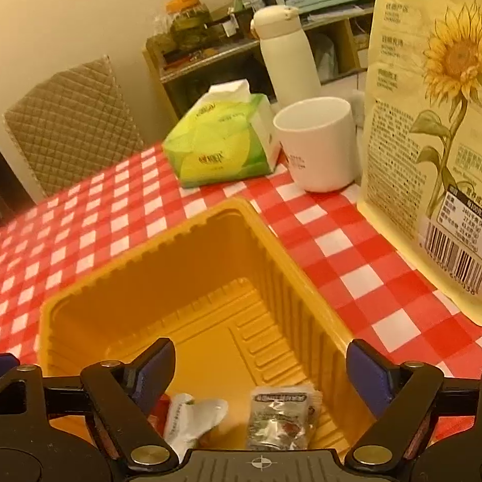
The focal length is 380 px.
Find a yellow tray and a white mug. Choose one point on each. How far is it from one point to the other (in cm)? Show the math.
Yellow tray: pixel (215, 284), depth ≈ 35.0 cm
White mug: pixel (316, 129), depth ≈ 35.0 cm
Difference across the image ≈ 17.7 cm
Depth difference = 35.0 - 35.0 = 0.0 cm
Distance = √(difference across the image² + depth difference²) = √(17.7² + 0.0²) = 17.7 cm
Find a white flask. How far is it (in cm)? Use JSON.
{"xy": [277, 26], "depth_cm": 43.9}
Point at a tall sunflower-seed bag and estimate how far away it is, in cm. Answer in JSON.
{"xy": [480, 80], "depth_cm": 19.1}
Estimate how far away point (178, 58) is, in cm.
105.7
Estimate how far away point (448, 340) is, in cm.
23.9
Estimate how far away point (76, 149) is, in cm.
117.1
